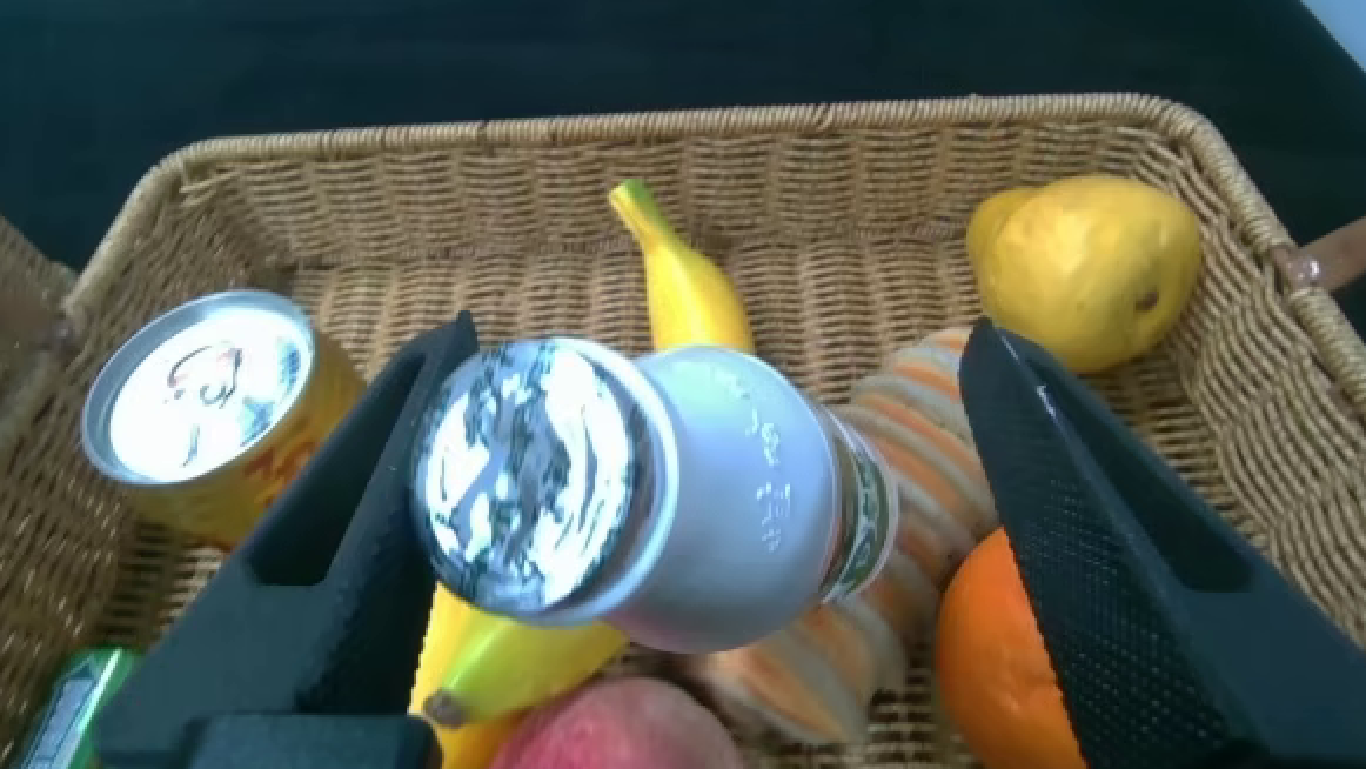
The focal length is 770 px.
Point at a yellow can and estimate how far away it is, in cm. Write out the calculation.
Position in the image: (226, 389)
Endpoints: (134, 500), (294, 306)
Size in the image = √((294 - 134)² + (500 - 306)²) = 251 px
Real size ≈ 6.1 cm
Depth = focal length · real size / size in the image = 770 · 6.1 / 251 = 18.7 cm
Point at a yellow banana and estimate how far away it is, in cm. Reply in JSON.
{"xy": [697, 313], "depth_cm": 26.6}
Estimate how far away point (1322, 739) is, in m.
0.064
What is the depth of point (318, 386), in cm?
19.8
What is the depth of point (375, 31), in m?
0.486
